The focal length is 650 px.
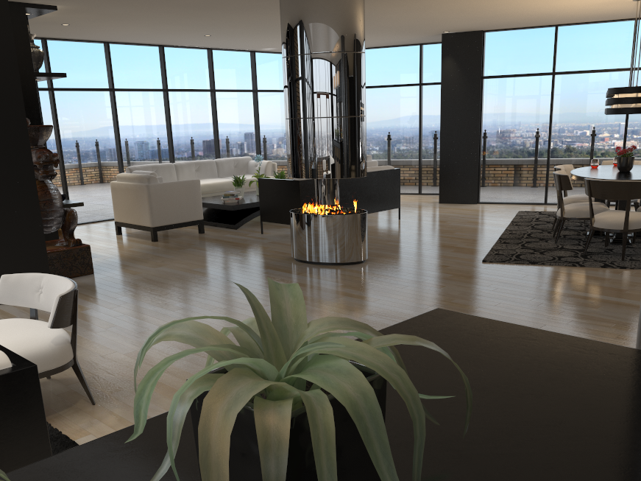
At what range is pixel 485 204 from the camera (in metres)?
11.1

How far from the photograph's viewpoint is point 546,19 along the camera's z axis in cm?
971

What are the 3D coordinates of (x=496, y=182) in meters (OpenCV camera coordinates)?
(2.96, -0.97, 11.08)

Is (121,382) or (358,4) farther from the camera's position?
(358,4)

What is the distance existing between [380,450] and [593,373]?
58cm

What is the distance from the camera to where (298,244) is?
6.96m

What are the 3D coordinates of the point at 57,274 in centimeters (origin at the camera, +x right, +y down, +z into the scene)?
(-263, 34, 652)

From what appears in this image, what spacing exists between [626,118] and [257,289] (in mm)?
7068

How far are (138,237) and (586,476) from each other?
871 cm

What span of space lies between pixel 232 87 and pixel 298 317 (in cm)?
1209

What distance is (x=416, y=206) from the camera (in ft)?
36.5

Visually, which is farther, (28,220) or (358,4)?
(358,4)

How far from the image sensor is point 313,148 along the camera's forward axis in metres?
6.63

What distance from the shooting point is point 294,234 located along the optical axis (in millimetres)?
6998

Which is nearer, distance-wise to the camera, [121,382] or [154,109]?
[121,382]

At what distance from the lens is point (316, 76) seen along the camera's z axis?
649cm

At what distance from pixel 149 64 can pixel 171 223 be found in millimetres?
3639

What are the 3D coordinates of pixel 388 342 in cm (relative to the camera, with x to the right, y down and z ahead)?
(7, 10, 65)

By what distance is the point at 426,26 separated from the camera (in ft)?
33.0

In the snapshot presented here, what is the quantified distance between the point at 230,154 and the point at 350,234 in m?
6.24

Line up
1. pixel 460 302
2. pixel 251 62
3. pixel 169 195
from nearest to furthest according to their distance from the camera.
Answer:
pixel 460 302 < pixel 169 195 < pixel 251 62

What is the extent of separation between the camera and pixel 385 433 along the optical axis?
572mm

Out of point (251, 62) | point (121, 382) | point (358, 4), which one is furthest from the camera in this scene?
point (251, 62)
